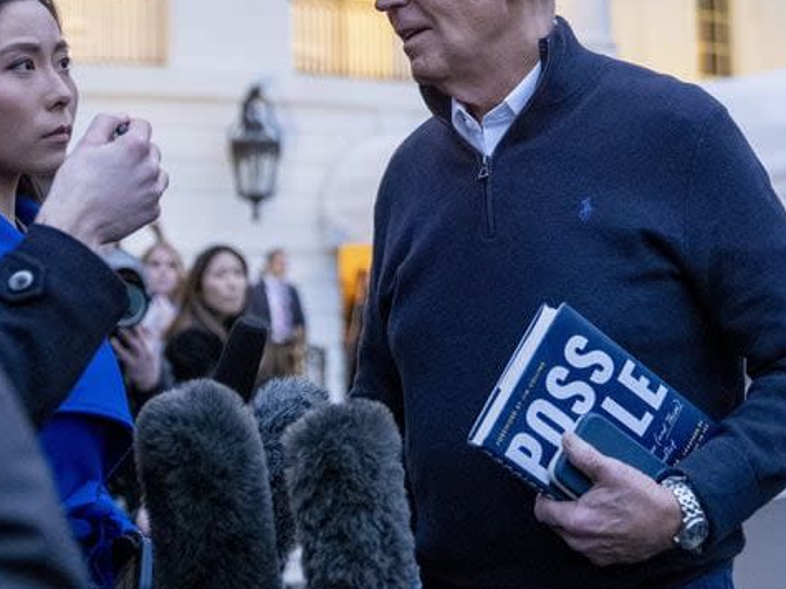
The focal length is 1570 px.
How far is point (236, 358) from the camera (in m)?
2.479
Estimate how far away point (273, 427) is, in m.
2.492
